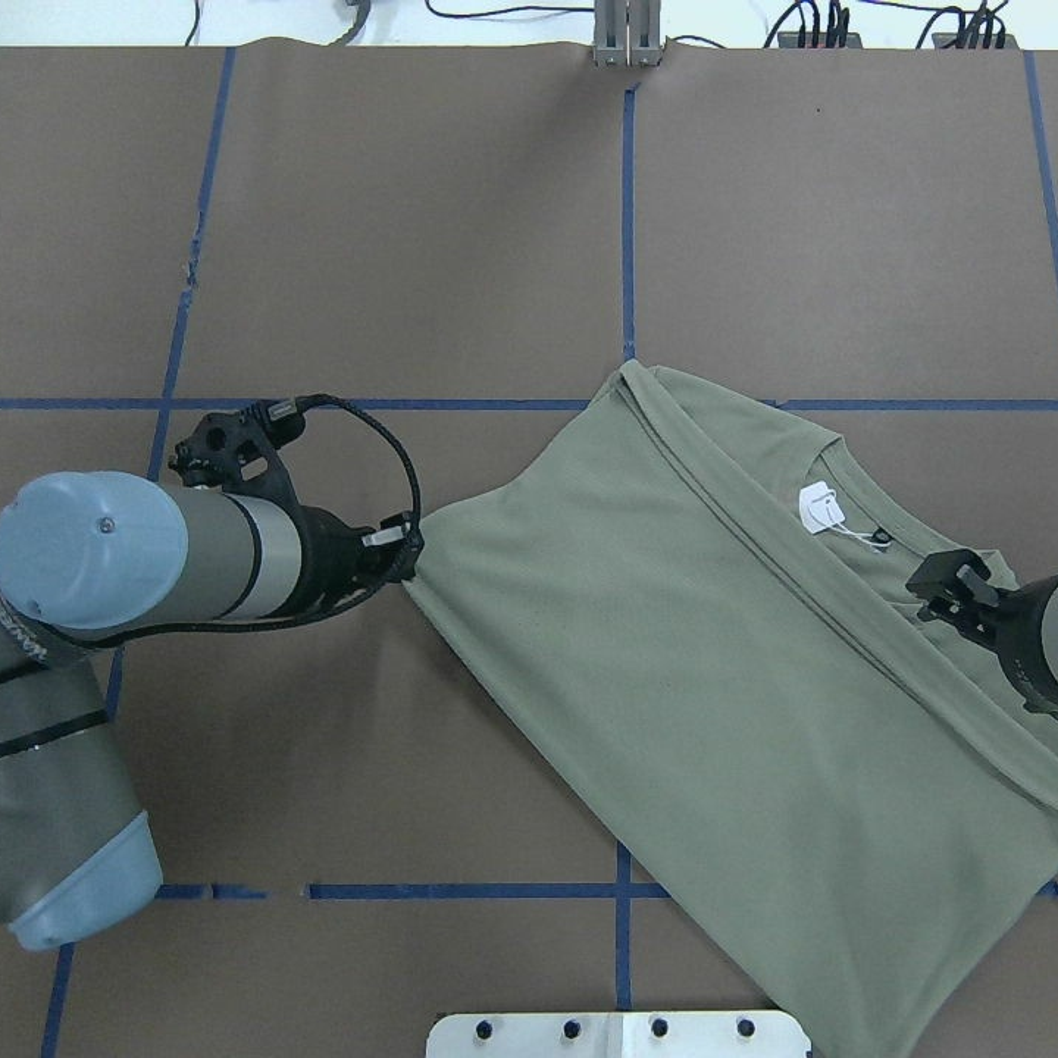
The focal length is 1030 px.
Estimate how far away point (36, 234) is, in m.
0.953
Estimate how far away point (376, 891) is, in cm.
75.6
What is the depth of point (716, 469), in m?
0.866
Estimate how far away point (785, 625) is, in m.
0.823
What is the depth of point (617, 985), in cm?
73.3
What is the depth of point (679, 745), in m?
0.789
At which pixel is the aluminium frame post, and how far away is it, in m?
(626, 33), 0.991 m
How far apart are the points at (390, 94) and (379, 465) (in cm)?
40.3
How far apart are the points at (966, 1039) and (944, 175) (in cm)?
75.0
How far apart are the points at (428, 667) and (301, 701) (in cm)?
10.0
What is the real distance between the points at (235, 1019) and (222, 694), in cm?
23.4
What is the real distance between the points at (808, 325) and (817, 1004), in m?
0.560
